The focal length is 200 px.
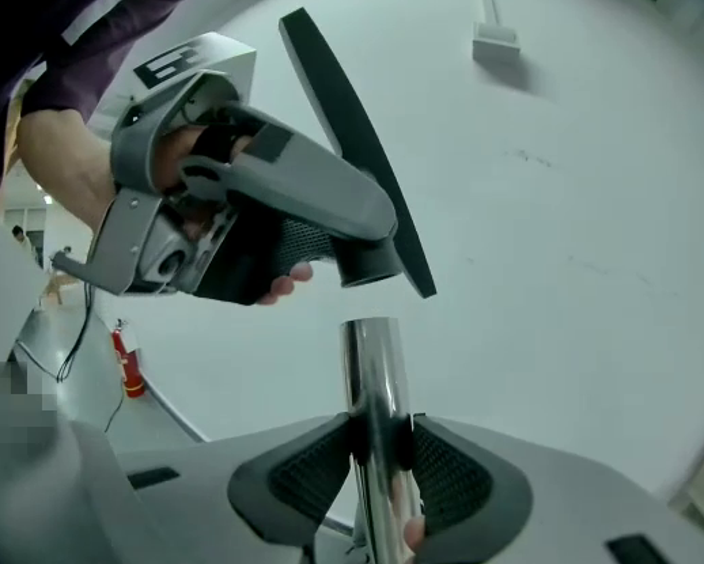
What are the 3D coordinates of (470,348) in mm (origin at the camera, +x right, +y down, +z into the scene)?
(186, 103, 277)

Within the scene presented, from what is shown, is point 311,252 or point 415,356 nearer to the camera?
point 311,252

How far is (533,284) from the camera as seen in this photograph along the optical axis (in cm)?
23.6

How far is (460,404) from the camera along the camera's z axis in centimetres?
28.3

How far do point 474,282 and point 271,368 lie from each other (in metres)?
0.414

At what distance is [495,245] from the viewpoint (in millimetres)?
259

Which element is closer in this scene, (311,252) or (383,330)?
(383,330)

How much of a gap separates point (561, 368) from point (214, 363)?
2.554ft

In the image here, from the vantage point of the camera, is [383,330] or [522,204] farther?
[522,204]

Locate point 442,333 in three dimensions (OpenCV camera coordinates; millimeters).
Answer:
(142, 81, 296)

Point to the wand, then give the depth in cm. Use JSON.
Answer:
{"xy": [373, 381], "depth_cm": 9.5}

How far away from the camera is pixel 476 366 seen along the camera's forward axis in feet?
0.896

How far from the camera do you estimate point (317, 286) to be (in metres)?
0.348

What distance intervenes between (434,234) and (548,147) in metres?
0.248

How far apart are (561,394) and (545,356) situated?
0.089m

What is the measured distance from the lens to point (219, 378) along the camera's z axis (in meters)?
0.489

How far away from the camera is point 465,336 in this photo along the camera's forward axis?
28.1cm

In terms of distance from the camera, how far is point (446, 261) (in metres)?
0.290
